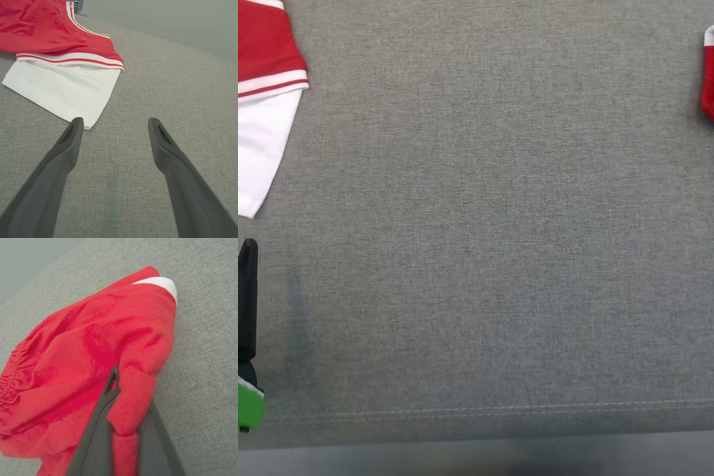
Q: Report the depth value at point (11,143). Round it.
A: 0.15 meters
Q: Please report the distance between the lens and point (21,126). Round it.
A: 0.16 meters
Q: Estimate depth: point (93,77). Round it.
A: 0.22 meters
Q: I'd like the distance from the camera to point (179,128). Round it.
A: 0.22 meters
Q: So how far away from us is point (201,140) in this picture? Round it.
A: 0.22 meters
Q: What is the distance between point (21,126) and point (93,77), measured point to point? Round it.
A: 0.11 meters
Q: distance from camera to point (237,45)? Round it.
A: 0.70 meters
